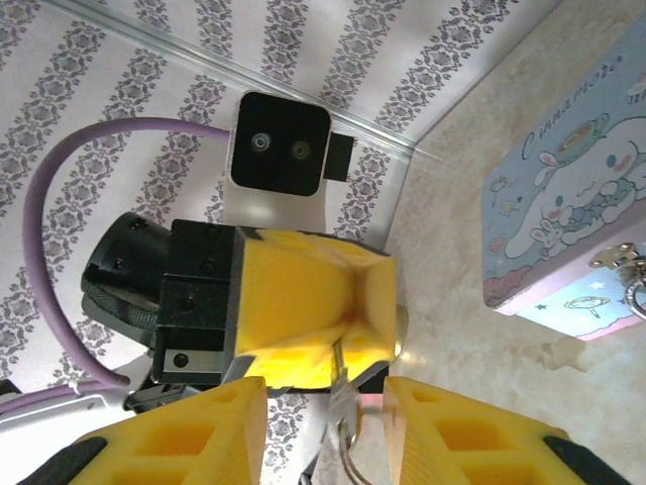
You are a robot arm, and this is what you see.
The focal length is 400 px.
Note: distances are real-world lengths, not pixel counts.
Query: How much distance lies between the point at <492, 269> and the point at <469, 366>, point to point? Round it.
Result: Estimated: 0.15 meters.
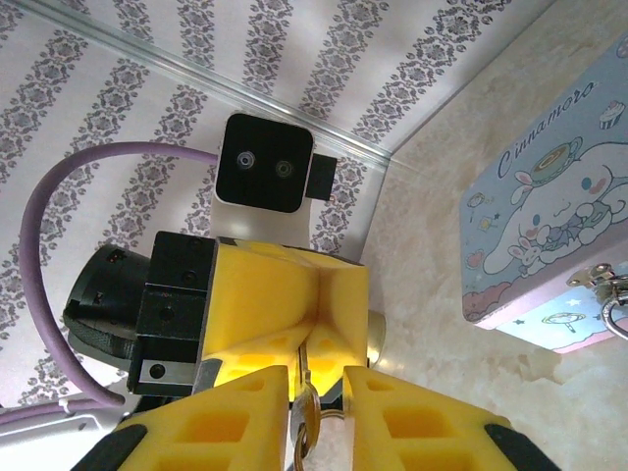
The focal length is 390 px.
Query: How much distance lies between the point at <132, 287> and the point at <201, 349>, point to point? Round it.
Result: Estimated: 0.16 meters.
